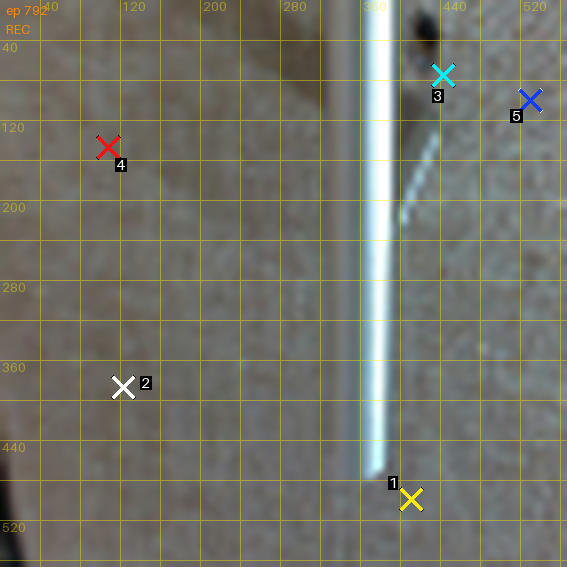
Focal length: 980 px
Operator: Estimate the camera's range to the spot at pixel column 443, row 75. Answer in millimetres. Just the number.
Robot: 185
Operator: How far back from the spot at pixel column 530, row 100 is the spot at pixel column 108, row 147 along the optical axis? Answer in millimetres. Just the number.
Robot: 35
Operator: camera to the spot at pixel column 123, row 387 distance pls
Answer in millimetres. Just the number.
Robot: 244
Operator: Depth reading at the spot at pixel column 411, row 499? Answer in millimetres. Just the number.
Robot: 231
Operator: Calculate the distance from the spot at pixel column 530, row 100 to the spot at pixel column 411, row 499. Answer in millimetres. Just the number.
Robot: 82
